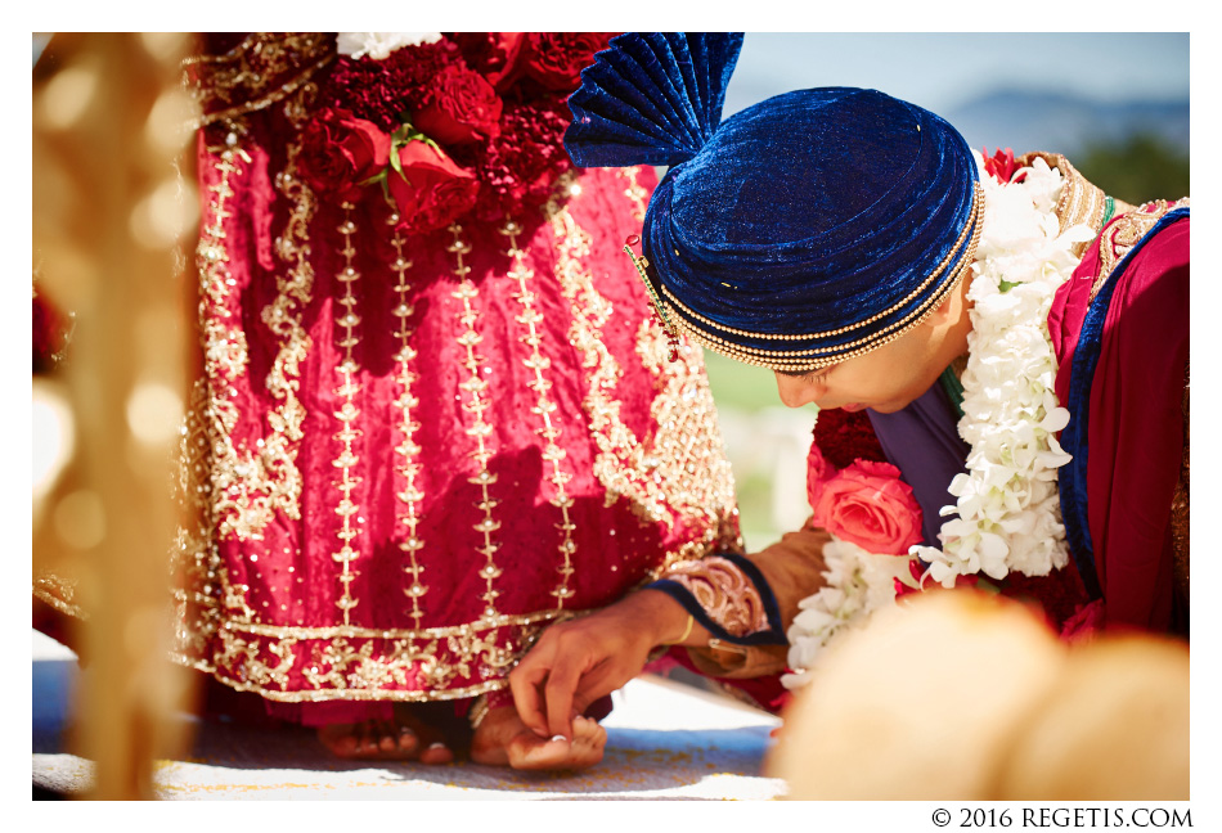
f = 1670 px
Prompt: Would a ruler show the bride's red lehenga at (417, 385) as wider than 42 cm?
Response: yes

Prompt: Could you tell me how far apart the white flower garland at (987, 424) and the bride's red lehenga at (417, 385) really are? Answer in centimetres.
Response: approx 46 cm

